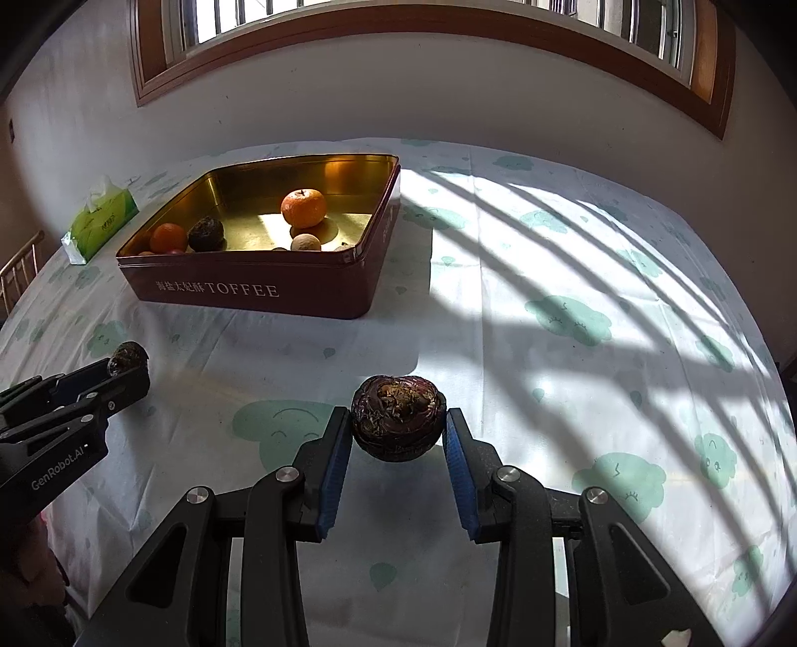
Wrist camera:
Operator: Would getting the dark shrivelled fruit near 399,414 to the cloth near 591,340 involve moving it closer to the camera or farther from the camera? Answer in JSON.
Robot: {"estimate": "farther"}
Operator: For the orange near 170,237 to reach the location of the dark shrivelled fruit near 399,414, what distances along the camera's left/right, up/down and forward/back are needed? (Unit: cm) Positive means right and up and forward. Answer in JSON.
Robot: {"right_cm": 20.9, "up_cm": -11.9, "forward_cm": -11.0}
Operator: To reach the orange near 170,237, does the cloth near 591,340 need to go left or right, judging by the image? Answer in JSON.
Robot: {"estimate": "left"}
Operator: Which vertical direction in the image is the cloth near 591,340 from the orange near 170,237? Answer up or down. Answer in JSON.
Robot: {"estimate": "down"}
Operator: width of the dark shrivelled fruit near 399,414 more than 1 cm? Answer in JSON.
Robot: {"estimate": true}
